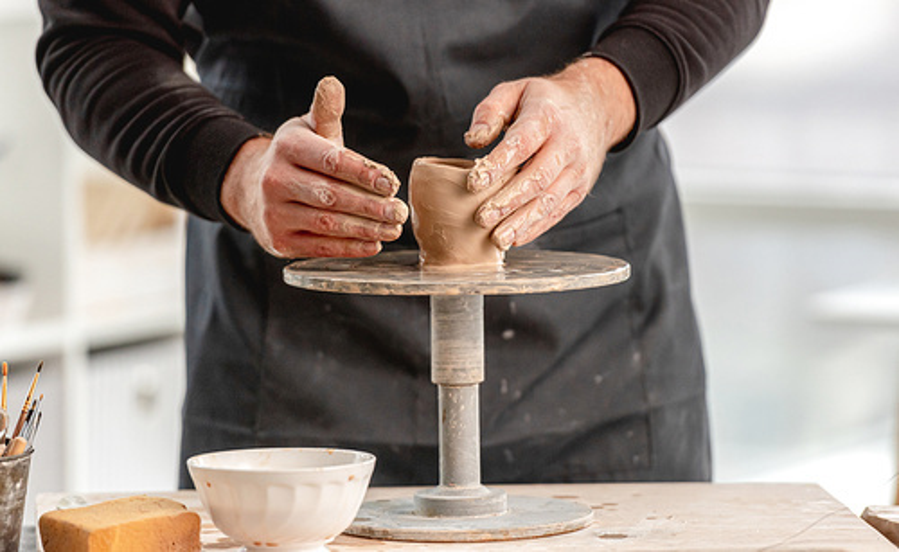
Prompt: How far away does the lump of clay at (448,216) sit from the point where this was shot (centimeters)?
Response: 154.9 cm

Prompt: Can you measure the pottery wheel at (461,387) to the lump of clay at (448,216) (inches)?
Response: 5.5 in

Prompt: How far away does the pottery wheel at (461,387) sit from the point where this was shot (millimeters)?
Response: 1534 mm

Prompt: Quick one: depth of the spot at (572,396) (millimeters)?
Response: 1820 mm

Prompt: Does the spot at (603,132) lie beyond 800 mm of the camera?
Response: Yes

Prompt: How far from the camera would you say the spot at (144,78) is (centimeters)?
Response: 174.5 cm

